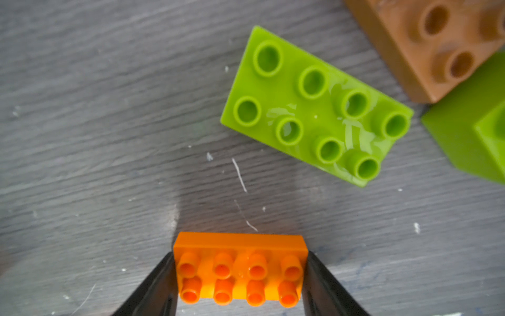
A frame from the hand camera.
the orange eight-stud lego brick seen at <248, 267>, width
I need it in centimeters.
3.0 cm
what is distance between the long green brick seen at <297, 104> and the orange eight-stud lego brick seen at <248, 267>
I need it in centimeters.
6.8 cm
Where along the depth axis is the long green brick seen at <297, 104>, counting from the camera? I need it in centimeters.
6.0 cm
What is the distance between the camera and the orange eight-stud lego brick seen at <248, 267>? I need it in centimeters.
8.0 cm
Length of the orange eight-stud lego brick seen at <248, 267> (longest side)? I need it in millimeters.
58 mm
